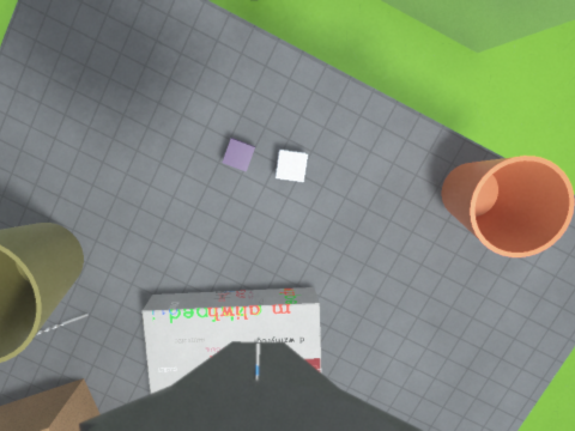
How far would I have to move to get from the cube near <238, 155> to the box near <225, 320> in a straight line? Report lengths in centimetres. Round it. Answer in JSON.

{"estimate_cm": 13}

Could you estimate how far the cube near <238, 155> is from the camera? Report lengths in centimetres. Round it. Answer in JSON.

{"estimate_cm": 35}

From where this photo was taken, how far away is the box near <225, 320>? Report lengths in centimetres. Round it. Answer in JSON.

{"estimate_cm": 36}

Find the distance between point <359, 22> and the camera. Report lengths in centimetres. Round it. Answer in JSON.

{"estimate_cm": 99}

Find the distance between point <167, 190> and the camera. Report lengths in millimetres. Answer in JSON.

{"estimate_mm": 376}

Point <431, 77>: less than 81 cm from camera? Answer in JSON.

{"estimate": false}

